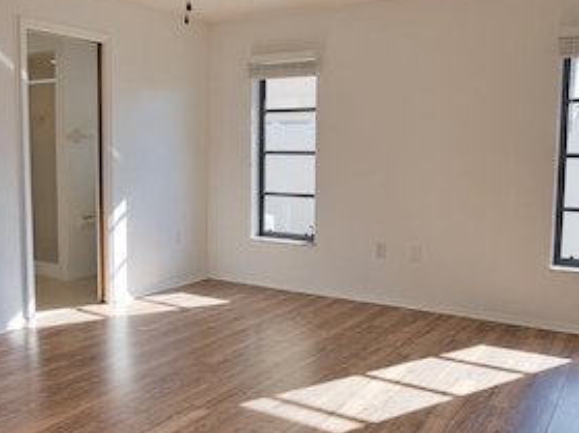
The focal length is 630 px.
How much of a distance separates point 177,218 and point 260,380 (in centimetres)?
259

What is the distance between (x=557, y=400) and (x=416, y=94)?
2.56 metres

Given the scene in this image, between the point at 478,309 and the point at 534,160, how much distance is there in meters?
1.21

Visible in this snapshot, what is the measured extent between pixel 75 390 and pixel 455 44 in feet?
11.9

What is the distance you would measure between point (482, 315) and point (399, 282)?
2.28 ft

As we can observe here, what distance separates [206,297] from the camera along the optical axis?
18.0 feet

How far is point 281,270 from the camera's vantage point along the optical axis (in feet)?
19.2

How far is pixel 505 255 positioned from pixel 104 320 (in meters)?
3.06

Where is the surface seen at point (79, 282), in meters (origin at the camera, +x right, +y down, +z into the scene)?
(-2.05, 0.64, 6.01)

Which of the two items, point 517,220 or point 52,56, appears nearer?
point 517,220

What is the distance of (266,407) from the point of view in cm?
321

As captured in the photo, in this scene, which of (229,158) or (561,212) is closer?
(561,212)

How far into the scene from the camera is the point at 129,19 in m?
5.11

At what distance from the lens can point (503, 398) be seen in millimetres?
3390

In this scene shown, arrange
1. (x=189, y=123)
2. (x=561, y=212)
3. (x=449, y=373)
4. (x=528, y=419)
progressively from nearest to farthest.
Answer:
(x=528, y=419) → (x=449, y=373) → (x=561, y=212) → (x=189, y=123)

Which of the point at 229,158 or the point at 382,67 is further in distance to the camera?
the point at 229,158

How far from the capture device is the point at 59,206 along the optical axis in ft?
20.1

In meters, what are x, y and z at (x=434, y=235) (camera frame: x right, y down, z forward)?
(1.14, 0.14, 5.07)

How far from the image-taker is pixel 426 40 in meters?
4.93

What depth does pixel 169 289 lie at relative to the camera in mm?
5768

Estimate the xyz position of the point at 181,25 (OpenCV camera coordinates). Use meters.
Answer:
(-1.00, -1.76, 5.65)

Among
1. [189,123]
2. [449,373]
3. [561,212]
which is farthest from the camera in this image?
[189,123]

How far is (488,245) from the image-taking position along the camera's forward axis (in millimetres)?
4866
